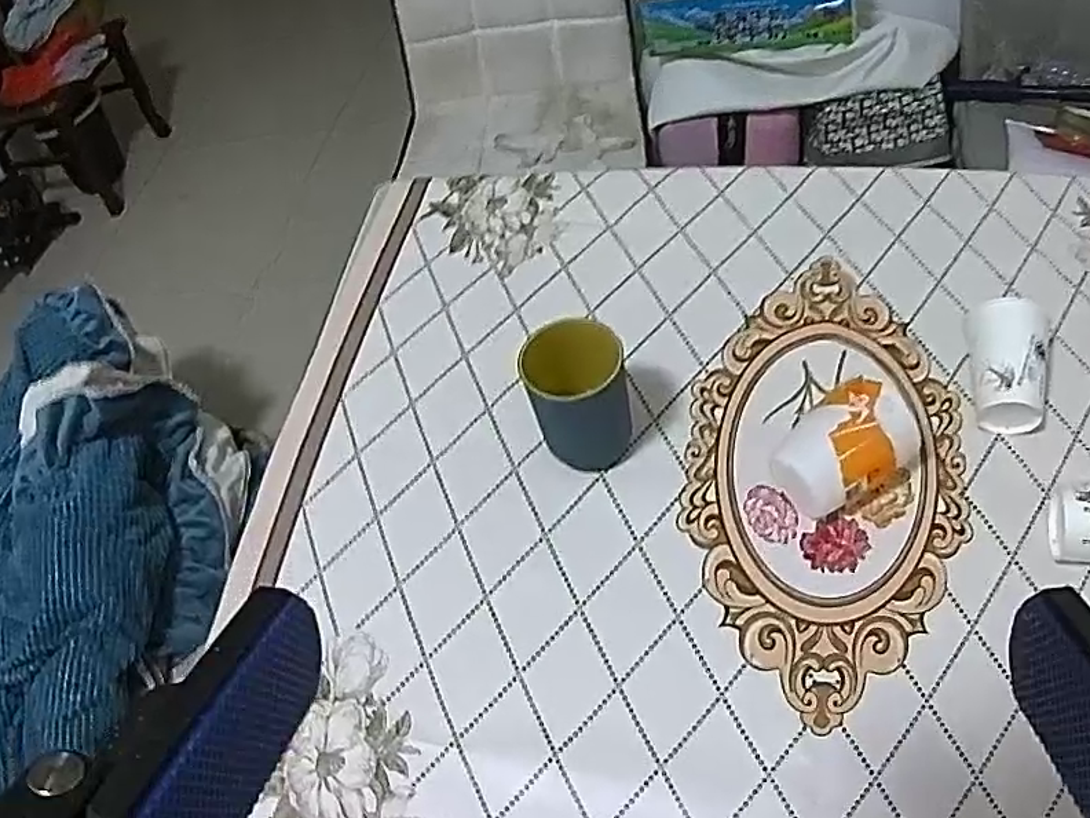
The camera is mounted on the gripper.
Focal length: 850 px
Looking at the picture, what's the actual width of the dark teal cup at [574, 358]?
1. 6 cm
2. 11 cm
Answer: 1.
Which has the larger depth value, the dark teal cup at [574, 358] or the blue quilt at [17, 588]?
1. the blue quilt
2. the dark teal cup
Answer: 1.
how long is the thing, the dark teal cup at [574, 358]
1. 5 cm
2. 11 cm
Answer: 2.
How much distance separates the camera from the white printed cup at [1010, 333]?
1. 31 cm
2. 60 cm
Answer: 2.
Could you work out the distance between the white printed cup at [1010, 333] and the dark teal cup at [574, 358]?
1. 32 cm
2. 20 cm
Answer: 1.
